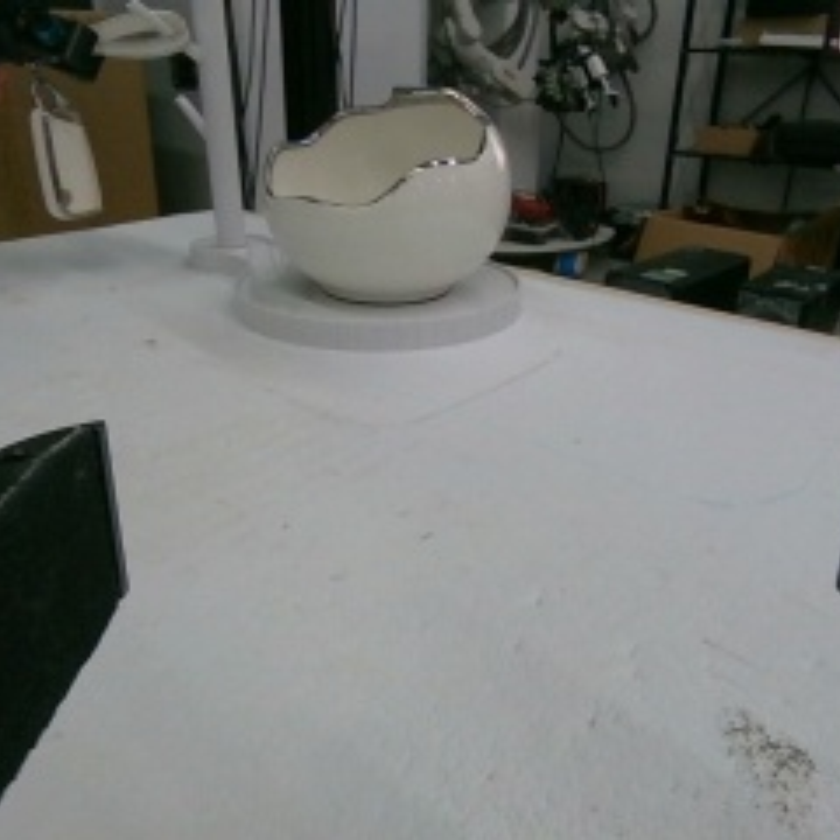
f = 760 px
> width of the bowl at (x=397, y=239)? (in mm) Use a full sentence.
The real width of the bowl at (x=397, y=239) is roughly 123 mm.
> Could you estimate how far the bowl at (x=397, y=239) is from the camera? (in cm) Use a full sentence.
The distance between the lens and the bowl at (x=397, y=239) is 36.9 cm.
